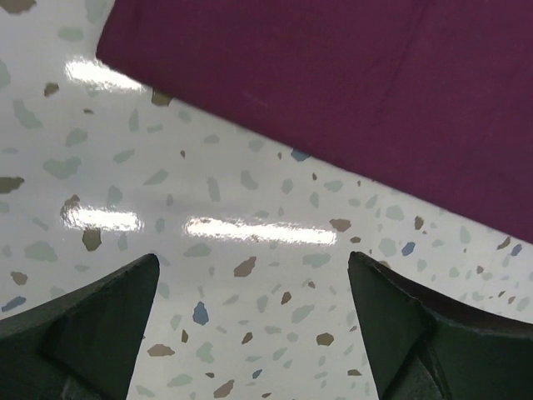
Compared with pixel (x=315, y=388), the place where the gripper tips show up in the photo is higher.
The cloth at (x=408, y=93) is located 0.20 meters from the end effector's fingertips.
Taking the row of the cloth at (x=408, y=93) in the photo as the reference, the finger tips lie below it.
